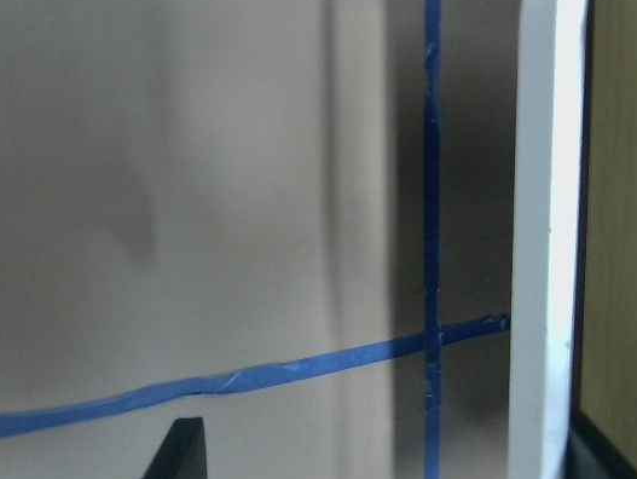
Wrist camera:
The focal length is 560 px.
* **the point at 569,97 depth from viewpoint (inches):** 5.1
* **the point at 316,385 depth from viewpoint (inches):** 10.5
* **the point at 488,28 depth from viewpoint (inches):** 11.3
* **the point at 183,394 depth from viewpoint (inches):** 9.4
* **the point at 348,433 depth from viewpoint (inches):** 11.0
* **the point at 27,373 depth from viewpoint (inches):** 8.3
